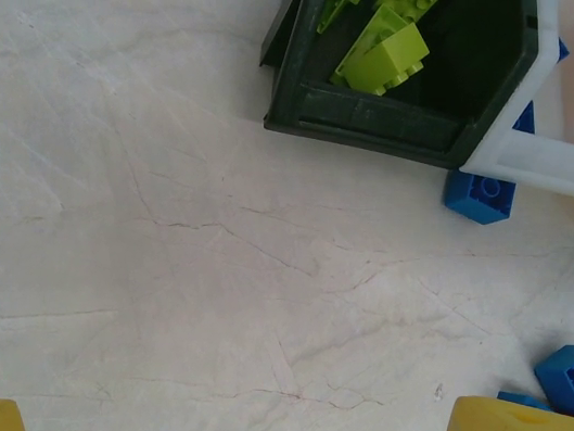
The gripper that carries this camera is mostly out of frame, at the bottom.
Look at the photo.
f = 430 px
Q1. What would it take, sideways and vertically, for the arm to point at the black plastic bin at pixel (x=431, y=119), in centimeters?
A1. Right 10.7 cm and up 4.0 cm.

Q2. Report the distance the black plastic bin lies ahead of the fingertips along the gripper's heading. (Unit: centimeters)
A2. 16.8 cm.

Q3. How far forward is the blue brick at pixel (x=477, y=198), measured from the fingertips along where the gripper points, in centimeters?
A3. 18.1 cm.

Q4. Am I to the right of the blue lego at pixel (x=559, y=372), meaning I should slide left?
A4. No.

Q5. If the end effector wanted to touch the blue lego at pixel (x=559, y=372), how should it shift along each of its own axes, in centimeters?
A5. Right 19.6 cm, down 9.9 cm and forward 12.9 cm.

